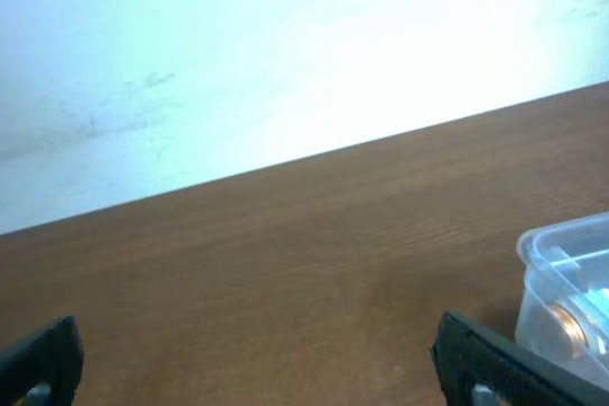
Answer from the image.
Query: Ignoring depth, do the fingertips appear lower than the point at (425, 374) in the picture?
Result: No.
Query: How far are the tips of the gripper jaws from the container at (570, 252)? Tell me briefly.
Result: roughly 26.1 centimetres
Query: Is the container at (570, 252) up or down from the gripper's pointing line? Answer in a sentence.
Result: Move down.
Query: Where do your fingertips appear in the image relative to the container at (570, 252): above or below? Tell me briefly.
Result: In the image, the fingertips are below the container at (570, 252).
